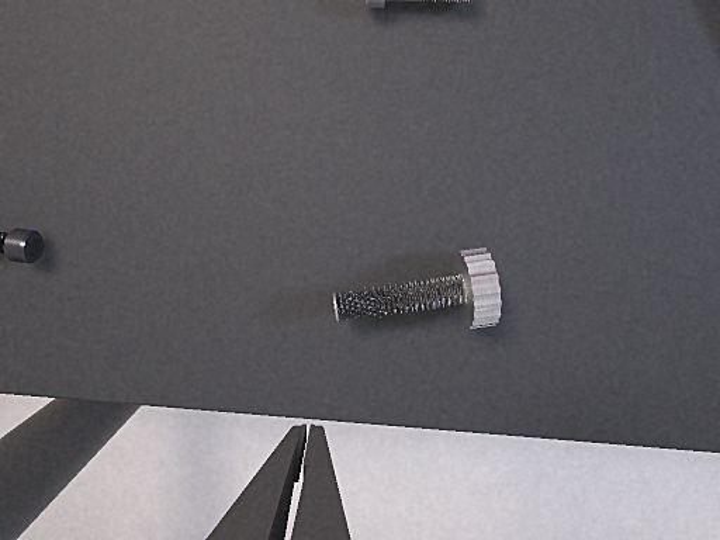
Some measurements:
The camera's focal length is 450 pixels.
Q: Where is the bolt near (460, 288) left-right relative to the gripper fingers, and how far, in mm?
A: right by 50 millimeters
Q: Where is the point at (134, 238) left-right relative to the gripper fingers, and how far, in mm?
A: left by 72 millimeters
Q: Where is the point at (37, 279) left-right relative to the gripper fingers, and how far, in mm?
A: left by 110 millimeters
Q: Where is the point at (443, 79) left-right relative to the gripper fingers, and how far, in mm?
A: right by 45 millimeters
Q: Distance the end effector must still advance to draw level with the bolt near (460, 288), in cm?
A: 4.5 centimeters
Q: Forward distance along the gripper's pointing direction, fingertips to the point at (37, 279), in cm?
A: 6.3 centimeters
